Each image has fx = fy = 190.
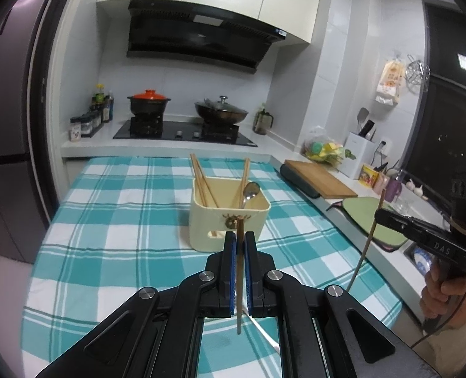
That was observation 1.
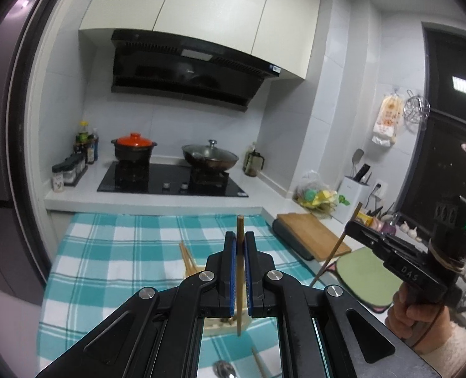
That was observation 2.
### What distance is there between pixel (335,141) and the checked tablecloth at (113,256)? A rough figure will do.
Looks like 1184 mm.

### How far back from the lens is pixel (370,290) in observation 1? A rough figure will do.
Approximately 354 mm.

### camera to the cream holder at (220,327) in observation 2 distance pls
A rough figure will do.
333 mm.

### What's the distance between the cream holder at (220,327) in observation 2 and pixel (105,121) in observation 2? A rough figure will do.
My estimate is 1207 mm.

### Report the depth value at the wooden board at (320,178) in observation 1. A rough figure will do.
747 mm from the camera.

